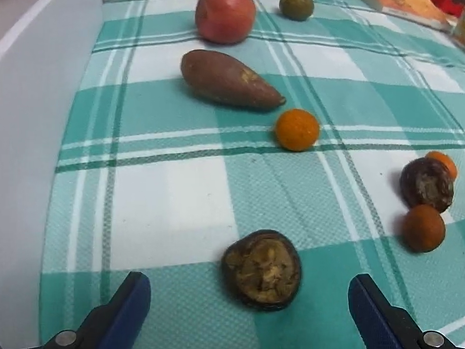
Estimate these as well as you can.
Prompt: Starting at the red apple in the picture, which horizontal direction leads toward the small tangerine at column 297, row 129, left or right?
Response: Right.

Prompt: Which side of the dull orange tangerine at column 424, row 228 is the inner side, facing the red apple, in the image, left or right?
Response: Left.

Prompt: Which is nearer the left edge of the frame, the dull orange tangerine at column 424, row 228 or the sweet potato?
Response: The sweet potato.

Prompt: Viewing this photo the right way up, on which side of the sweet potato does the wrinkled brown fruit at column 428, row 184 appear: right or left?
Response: Right.

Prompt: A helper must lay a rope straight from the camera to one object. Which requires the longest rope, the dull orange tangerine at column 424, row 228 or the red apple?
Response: The red apple.

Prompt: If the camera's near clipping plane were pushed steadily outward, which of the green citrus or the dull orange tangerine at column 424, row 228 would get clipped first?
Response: The dull orange tangerine.

